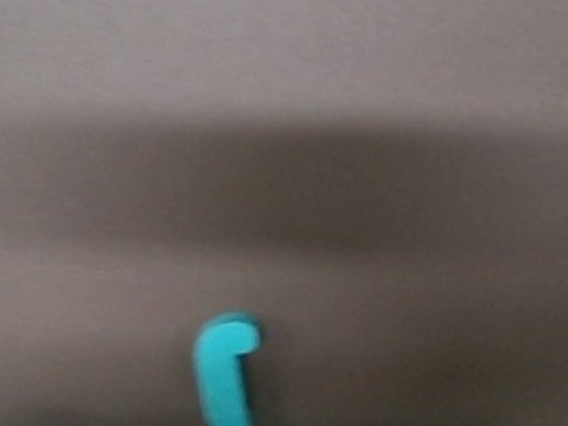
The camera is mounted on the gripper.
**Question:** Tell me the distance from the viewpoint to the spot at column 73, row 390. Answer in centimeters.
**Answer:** 20.8 cm

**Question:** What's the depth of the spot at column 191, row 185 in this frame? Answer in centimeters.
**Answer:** 19.7 cm

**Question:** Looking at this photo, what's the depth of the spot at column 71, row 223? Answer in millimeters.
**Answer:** 197 mm

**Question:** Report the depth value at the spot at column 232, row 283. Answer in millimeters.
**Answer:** 203 mm

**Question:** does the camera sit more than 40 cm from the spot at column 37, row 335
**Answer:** no

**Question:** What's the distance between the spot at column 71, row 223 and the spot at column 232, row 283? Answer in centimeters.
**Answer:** 4.1 cm

